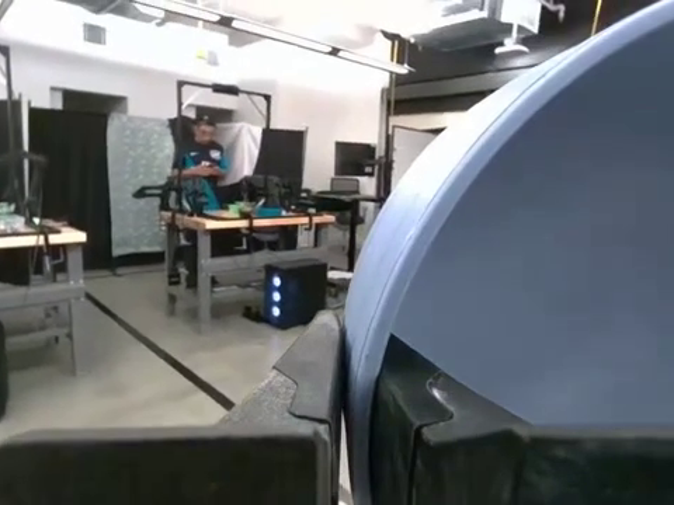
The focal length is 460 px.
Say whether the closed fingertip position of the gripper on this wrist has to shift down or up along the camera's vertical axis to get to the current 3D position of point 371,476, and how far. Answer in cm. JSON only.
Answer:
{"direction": "down", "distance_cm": 2.0}

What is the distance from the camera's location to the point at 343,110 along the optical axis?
15.399 feet

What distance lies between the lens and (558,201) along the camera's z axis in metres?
0.134

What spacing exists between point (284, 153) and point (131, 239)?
4.697ft

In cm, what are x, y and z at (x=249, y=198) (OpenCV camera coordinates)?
(-65.4, -39.7, 332.8)

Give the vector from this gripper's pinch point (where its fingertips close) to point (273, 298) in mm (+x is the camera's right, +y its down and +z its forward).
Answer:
(-465, 307, 3120)

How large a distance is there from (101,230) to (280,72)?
7.133 ft

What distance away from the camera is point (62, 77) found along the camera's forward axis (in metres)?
3.219

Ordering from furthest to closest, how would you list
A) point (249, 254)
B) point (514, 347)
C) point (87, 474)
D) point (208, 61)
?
point (208, 61) > point (249, 254) > point (514, 347) > point (87, 474)

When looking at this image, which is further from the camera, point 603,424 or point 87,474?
point 603,424

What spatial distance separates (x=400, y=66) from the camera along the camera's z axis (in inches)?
174.76

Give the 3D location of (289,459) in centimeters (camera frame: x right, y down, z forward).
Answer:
(-0.4, 1.6, 3.5)

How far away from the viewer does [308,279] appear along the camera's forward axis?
3309 millimetres

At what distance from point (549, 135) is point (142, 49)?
161.95 inches

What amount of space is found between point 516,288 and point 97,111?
12.918ft

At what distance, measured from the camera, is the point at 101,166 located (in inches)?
134.15

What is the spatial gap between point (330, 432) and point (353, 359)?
26mm

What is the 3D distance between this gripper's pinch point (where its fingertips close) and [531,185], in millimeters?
66

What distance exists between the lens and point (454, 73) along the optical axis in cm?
444.8

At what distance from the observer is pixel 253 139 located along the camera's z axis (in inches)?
134.00

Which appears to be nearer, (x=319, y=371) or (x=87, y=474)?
(x=87, y=474)

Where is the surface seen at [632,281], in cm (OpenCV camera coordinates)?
(9.3, 0.9, 15.0)

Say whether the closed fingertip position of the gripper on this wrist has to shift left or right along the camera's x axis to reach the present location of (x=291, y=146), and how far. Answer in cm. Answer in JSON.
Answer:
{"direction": "left", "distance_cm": 37.1}

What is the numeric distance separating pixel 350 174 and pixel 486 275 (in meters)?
4.031

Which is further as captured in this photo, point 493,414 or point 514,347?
point 514,347

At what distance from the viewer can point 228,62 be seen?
3995 mm

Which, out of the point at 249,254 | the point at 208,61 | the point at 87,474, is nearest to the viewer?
the point at 87,474
